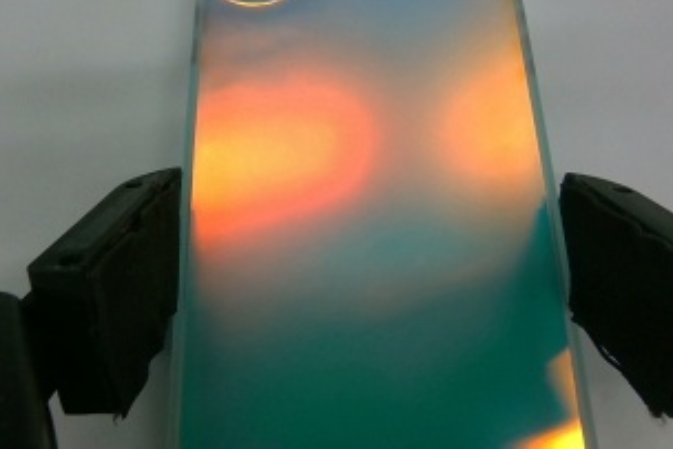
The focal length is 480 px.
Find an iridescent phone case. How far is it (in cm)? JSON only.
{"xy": [373, 328], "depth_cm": 8.0}
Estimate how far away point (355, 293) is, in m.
0.08
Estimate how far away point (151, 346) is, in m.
0.08
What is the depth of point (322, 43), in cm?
9.2
